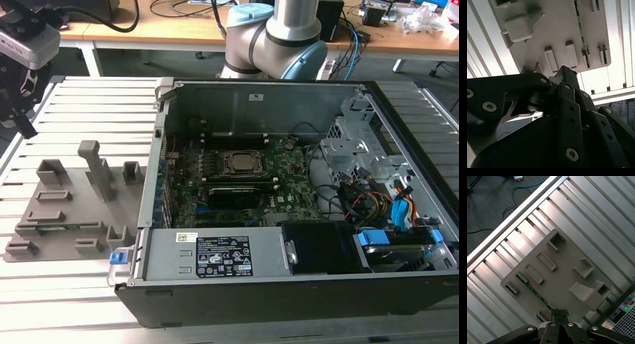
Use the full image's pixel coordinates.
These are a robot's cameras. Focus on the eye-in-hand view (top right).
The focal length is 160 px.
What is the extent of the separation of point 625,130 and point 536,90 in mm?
65

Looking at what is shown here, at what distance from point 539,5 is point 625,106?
4.437 feet

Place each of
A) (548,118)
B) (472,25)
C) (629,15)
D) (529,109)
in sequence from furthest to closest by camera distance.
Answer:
(472,25) > (629,15) > (529,109) > (548,118)

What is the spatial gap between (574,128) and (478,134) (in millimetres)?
45

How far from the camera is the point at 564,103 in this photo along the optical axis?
0.096 meters

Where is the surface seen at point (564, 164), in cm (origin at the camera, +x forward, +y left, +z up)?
(6.1, -0.5, -3.1)

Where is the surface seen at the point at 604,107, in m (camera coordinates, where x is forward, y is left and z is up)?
(0.124, -0.042, -0.018)

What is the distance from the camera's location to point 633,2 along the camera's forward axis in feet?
0.982

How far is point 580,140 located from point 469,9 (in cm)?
35.5

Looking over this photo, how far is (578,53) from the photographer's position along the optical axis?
13.85 inches

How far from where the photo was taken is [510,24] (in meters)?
0.197

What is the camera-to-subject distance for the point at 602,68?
0.376 m

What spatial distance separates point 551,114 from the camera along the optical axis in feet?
0.348

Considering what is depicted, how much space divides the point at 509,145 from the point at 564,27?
29.9cm

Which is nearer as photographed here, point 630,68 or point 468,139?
point 468,139

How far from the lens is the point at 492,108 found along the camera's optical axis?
75 millimetres

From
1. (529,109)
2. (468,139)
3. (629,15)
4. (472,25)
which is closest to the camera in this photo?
(468,139)

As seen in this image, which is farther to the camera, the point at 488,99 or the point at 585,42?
the point at 585,42

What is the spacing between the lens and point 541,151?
2.74 inches

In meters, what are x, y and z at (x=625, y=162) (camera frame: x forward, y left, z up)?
(0.072, -0.034, -0.036)

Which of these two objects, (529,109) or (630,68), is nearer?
(529,109)

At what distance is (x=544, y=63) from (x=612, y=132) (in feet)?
0.966

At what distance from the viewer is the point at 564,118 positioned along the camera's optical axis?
8.4 centimetres
